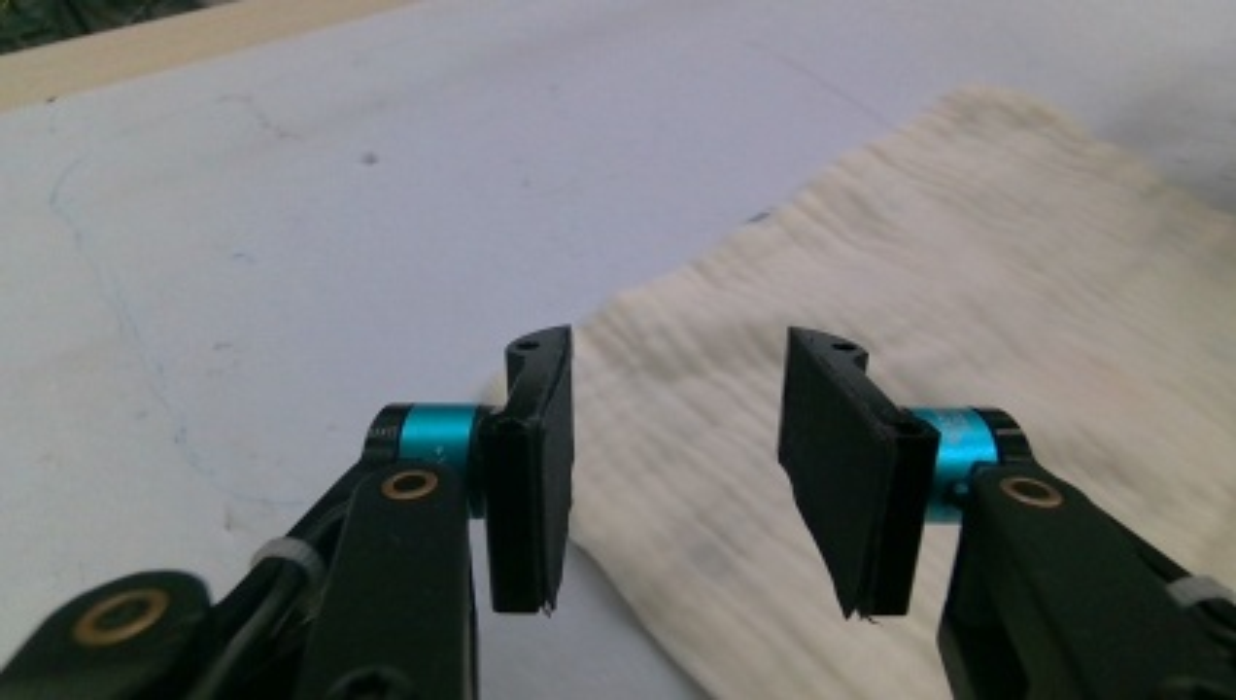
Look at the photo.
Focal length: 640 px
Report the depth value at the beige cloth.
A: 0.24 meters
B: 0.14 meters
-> A
